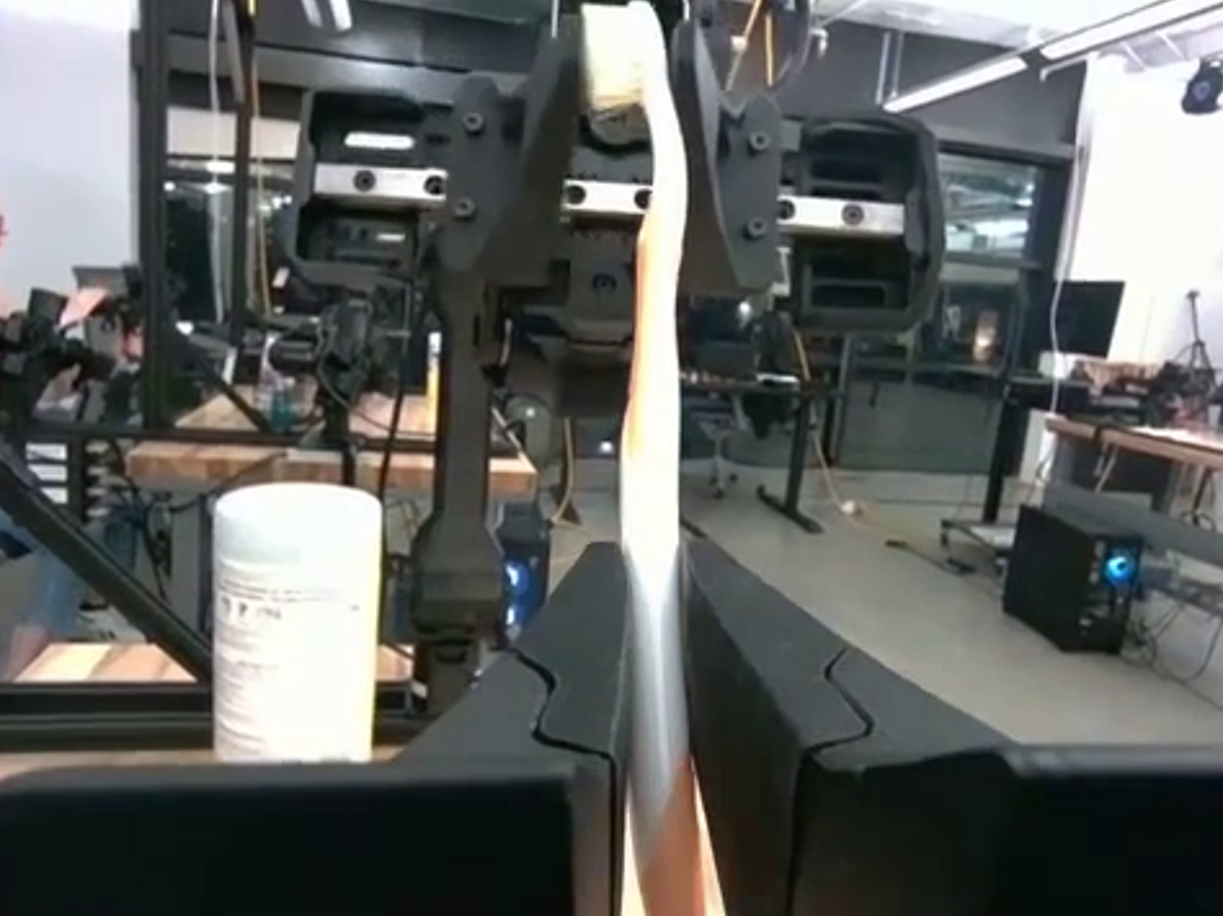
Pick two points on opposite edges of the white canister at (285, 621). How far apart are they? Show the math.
Real size ≈ 9.9 cm
Edge pixels: (215, 621), (375, 621)
Size in pixels = 375 − 215 = 160 px
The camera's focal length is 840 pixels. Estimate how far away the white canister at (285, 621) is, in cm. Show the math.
Distance = focal length × real size / size in pixels = 840 × 9.9 / 160 = 52.0 cm
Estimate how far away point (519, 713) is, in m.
0.065
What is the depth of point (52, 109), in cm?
350.8
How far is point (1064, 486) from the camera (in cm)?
365.2
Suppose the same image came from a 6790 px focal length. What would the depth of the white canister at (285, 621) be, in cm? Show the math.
Distance = focal length × real size / size in pixels = 6790 × 9.9 / 160 = 420.1 cm
